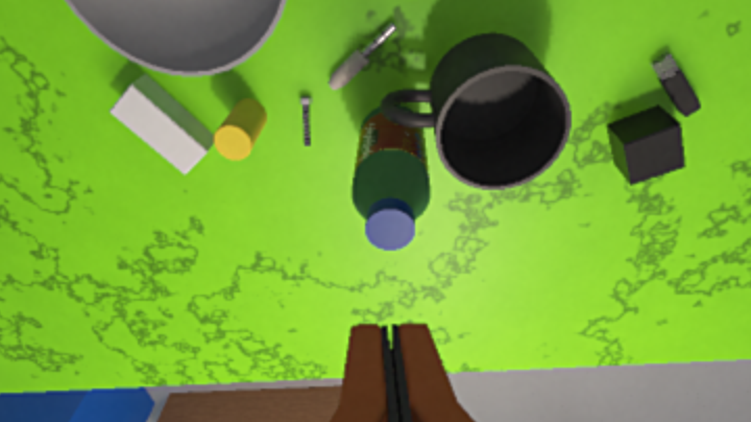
The plug at pixel column 359, row 59 — how far ahead of the fingertips along the approach axis?
Answer: ~26.8 centimetres
In a straight line, how far is the cylinder from the fingertips?
Answer: ~26.0 centimetres
What tool-frame translation puts the tip on the bolt?
Answer: Left: 4.8 centimetres, up: 1.4 centimetres, forward: 28.8 centimetres
Find the gripper displacement, left-right and up-down in the camera view, that aligns it with the mug.
Answer: Right: 9.8 centimetres, up: 1.8 centimetres
